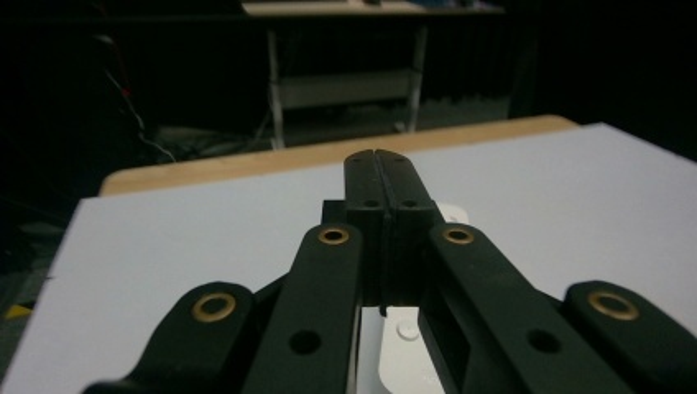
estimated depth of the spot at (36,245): 1241 millimetres
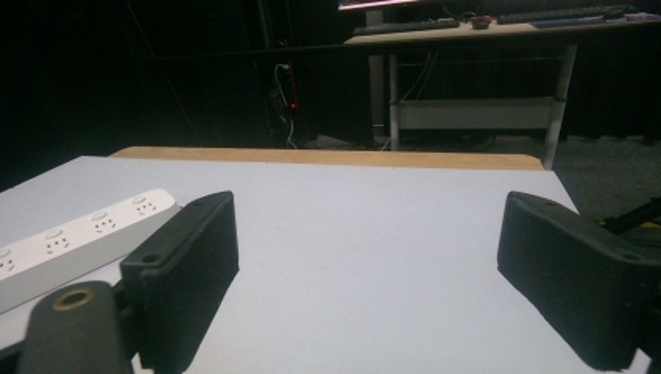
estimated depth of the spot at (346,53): 1237 millimetres
